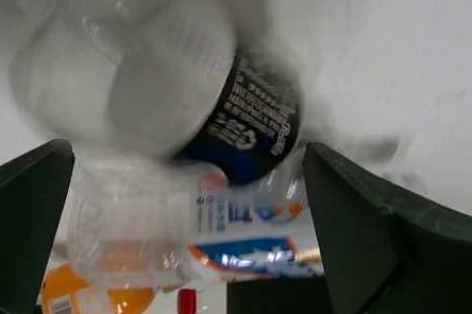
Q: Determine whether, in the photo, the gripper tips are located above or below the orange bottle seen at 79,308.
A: Above
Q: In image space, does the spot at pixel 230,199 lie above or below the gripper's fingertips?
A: Below
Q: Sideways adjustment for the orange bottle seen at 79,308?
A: Left by 97 millimetres
